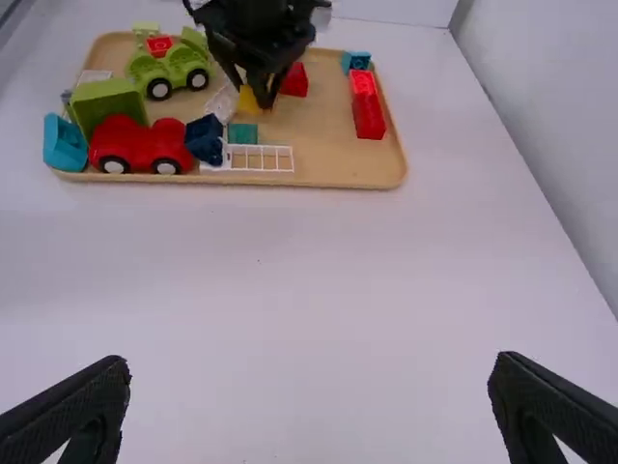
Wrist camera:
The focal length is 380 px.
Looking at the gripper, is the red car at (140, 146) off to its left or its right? Easy: left.
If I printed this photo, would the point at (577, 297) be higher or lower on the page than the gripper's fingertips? The point at (577, 297) is higher in the photo.
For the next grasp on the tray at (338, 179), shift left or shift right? For the tray at (338, 179), it's right.
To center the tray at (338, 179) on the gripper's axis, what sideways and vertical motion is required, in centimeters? Move the gripper 2.9cm right and 5.4cm down.
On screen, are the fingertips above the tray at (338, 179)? No.
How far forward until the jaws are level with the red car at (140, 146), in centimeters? It's 29.2cm.
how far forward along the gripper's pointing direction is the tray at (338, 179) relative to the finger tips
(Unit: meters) The tray at (338, 179): 0.336m.
